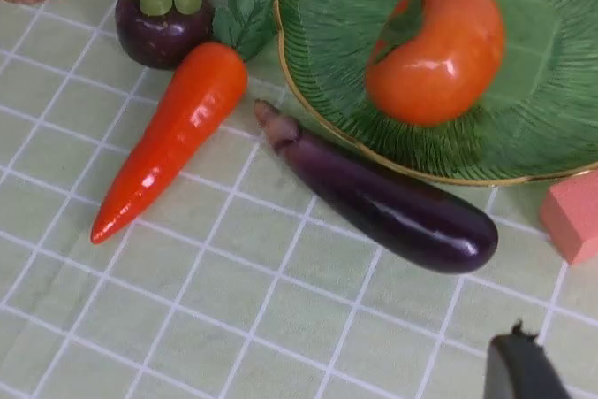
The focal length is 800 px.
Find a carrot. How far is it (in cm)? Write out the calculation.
Position in the image: (204, 90)
Opposite edges: (94, 242), (233, 50)
Size in the image = √((233 - 94)² + (242 - 50)²) = 237 px
Real size ≈ 14.2 cm
Distance = focal length · real size / size in the image = 800 · 14.2 / 237 = 47.9 cm
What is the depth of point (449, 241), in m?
0.417
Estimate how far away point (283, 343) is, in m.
0.442
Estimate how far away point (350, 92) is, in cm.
49.9
